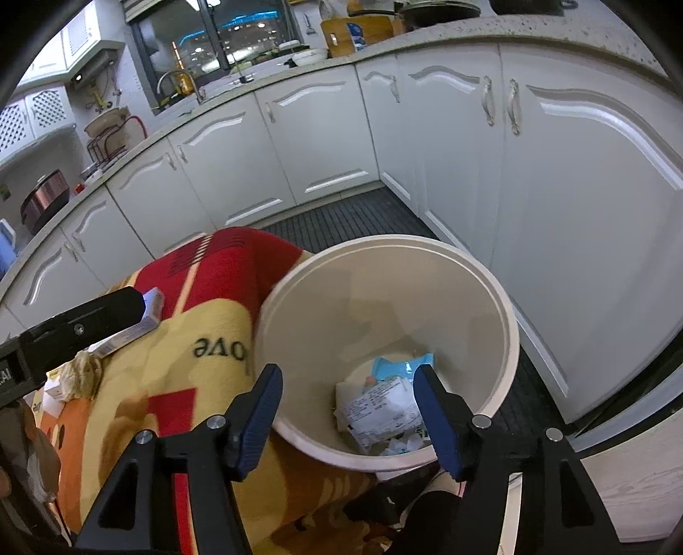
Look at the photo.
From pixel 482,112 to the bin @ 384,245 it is 39 cm.
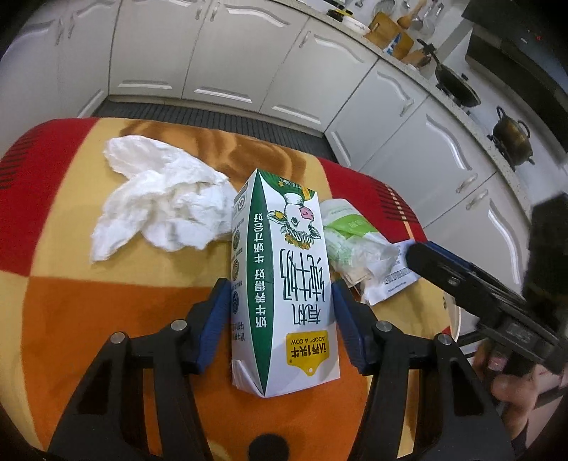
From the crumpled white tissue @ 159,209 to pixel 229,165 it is 9 cm.
